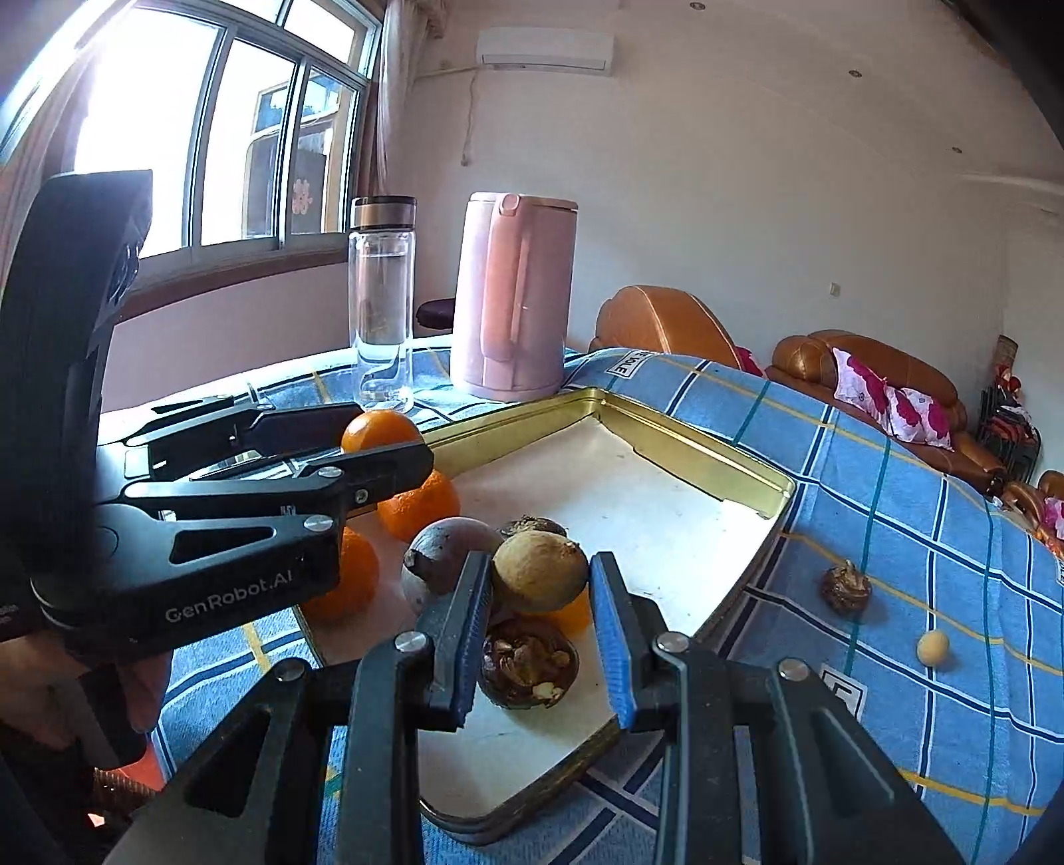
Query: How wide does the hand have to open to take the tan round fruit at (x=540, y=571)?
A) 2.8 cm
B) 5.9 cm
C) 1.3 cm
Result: A)
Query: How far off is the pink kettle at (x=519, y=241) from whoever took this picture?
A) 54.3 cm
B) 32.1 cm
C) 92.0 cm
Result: B)
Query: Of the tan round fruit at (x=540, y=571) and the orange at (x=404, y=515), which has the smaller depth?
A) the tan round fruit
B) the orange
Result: A)
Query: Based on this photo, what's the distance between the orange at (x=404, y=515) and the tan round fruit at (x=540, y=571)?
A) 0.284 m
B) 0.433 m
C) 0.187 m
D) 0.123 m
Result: D)
